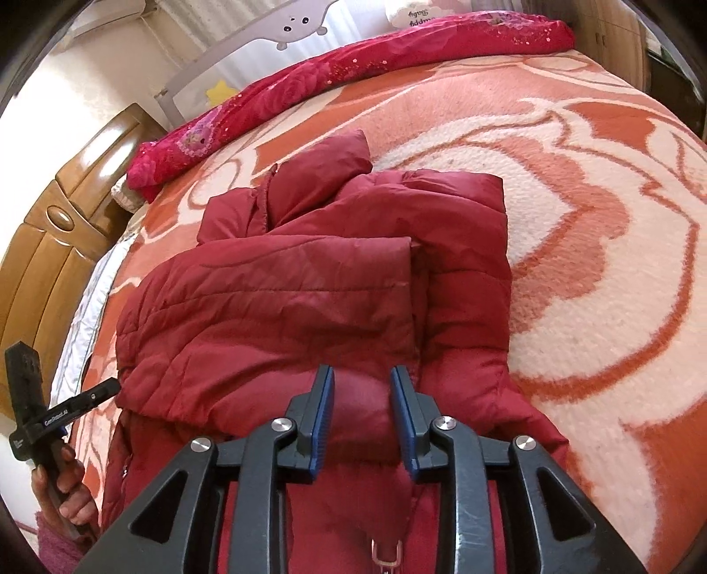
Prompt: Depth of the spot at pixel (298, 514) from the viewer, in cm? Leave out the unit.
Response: 11.9

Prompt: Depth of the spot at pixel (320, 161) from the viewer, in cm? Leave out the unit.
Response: 25.7

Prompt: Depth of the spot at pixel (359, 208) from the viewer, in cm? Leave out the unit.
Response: 16.5

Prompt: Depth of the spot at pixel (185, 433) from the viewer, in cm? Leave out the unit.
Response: 17.6

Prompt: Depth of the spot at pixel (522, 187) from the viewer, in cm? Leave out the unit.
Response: 21.5

